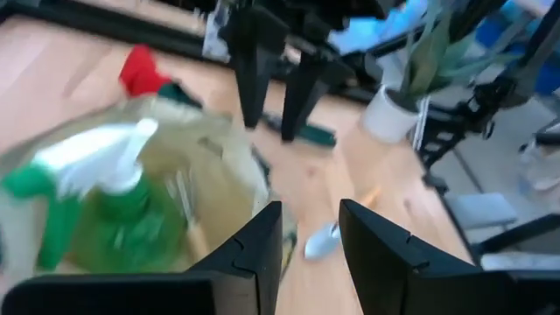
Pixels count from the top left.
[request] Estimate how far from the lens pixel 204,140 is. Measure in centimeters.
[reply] About 22 cm.
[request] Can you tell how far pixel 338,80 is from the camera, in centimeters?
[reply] About 24 cm.
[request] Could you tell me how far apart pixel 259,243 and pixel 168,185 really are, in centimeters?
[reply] About 19 cm.
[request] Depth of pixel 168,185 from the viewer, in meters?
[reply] About 0.24 m.
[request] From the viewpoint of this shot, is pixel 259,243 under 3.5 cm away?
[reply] No.
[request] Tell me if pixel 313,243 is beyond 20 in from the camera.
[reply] No.
